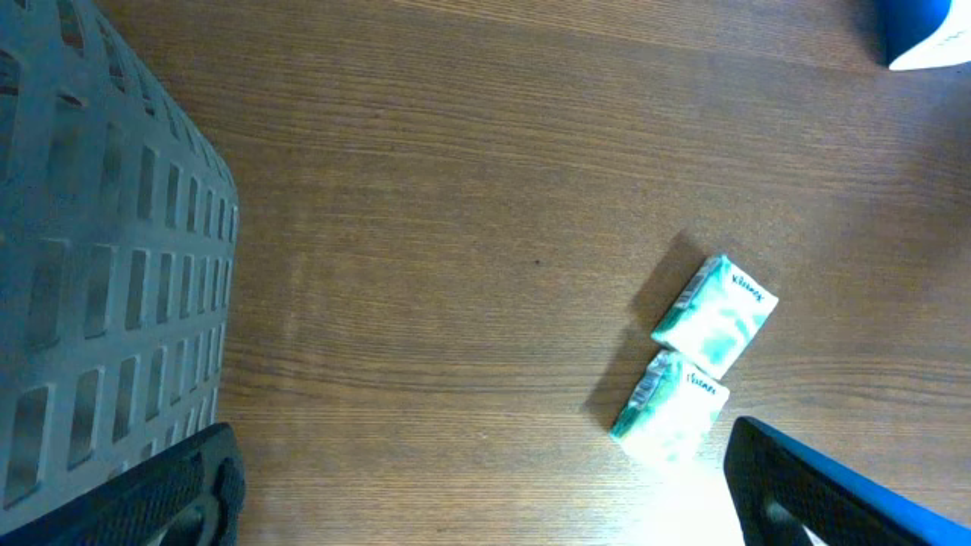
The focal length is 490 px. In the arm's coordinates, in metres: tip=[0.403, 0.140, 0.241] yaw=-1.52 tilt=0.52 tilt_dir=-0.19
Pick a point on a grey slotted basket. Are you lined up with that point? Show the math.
Grey slotted basket: pixel (119, 203)
Going straight down, the gripper lands at: (436, 337)
Gap right in the picture: about -0.104 m
Gap up in the picture: about 0.055 m
Picture right, in the arm's axes = (cos(yaw), sin(yaw)) = (cos(-1.52), sin(-1.52)) = (0.051, -0.999)
Picture up, in the arm's axes = (-sin(yaw), cos(yaw)) = (0.999, 0.051)
Move = gap right * picture right + gap up * picture up = -0.104 * (0.051, -0.999) + 0.055 * (0.999, 0.051) = (0.050, 0.107) m
Goal = tip + move = (0.403, 0.140) + (0.050, 0.107) = (0.453, 0.247) m
Length of the move = sqrt(0.050^2 + 0.107^2) = 0.118 m
Lined up (within 0.02 m)? 0.118 >= 0.02, so no
